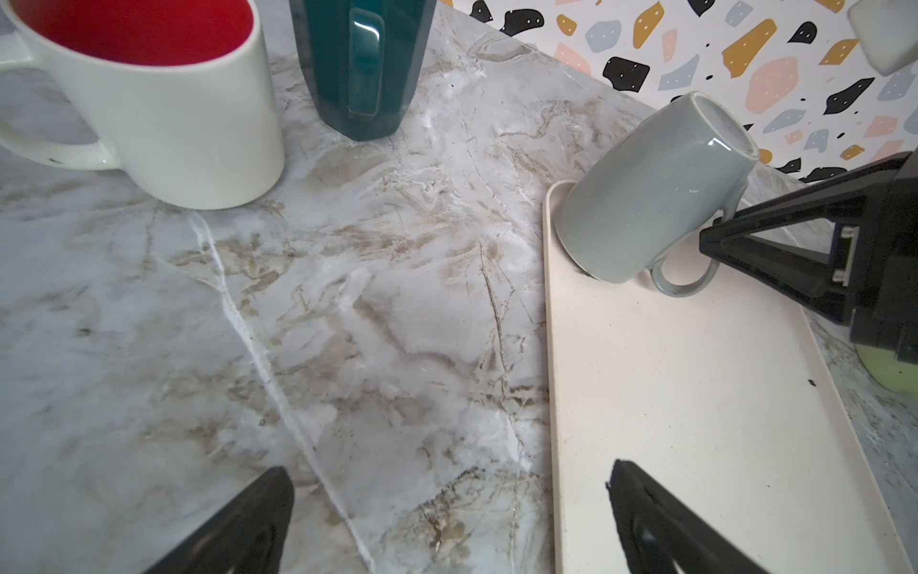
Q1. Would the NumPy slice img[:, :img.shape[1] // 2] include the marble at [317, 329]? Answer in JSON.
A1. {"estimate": "yes"}

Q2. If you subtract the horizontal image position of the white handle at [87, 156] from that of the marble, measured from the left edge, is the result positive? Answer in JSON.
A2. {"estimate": "yes"}

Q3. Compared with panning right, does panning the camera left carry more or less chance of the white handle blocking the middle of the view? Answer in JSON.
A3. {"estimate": "more"}

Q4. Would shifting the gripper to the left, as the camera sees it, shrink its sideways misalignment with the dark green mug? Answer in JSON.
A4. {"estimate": "yes"}

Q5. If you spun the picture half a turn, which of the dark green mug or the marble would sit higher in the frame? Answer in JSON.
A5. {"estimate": "the marble"}

